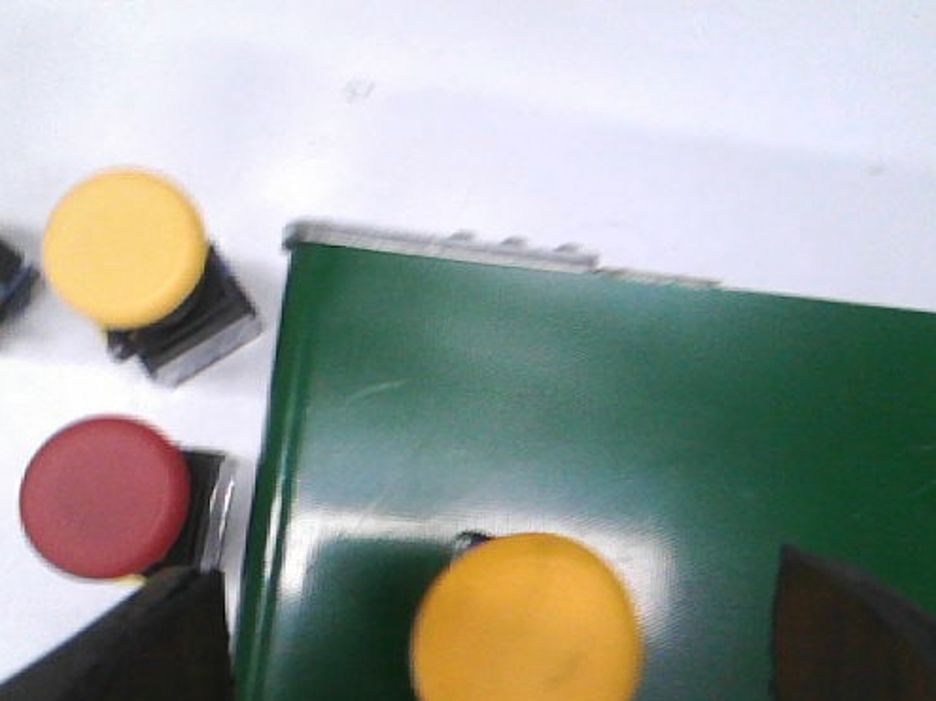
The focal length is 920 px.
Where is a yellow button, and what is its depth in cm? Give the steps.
Position in the image: (526, 649)
Endpoints: (409, 650), (643, 650)
Size in pixels = 643 - 409 = 234 px
Real size ≈ 4.2 cm
Distance = focal length * real size / size in pixels = 920 * 4.2 / 234 = 16.5 cm
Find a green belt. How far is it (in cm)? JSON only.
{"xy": [687, 475], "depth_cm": 23.6}
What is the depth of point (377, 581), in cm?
22.5
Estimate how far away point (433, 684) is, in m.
0.160
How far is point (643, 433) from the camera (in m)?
0.236
